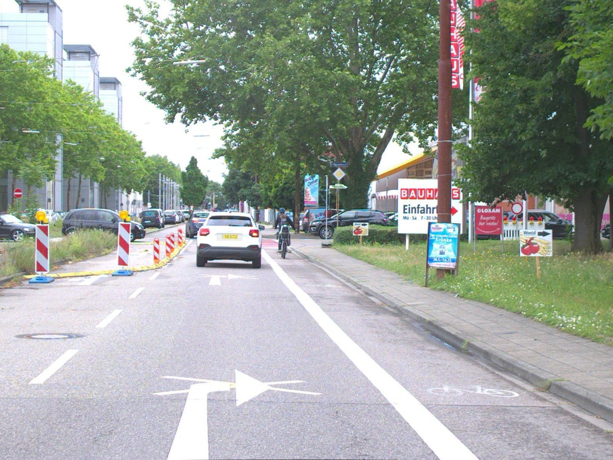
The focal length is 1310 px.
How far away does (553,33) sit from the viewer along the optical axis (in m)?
43.4

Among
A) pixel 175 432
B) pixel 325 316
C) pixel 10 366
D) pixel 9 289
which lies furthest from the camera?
pixel 9 289

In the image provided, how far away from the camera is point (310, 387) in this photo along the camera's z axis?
12.0 m

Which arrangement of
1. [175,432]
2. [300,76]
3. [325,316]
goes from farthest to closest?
[300,76] > [325,316] > [175,432]

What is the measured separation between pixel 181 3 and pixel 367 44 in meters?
12.2

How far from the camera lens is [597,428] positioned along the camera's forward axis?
33.1 ft

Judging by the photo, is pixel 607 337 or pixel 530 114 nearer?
pixel 607 337

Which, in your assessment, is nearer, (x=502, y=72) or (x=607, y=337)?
(x=607, y=337)

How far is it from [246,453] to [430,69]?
63.3m

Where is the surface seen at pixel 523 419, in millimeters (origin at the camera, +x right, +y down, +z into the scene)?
(1720, 1489, 10414)

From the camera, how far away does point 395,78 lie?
75484 millimetres

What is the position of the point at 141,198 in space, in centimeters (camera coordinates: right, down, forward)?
(-395, -75, 3137)

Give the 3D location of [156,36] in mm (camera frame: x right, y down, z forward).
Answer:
(-8685, -11083, 75810)

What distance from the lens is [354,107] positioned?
2692 inches

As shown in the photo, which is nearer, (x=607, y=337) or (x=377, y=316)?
(x=607, y=337)

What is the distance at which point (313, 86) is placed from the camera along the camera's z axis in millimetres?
68929

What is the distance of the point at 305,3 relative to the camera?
69.2 metres

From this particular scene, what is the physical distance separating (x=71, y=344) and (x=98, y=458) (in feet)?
24.3

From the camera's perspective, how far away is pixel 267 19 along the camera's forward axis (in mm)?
73955

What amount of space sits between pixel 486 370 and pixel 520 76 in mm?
27645

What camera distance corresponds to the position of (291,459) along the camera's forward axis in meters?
8.45

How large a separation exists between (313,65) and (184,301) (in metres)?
44.2

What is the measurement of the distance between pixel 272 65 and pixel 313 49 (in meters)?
3.39
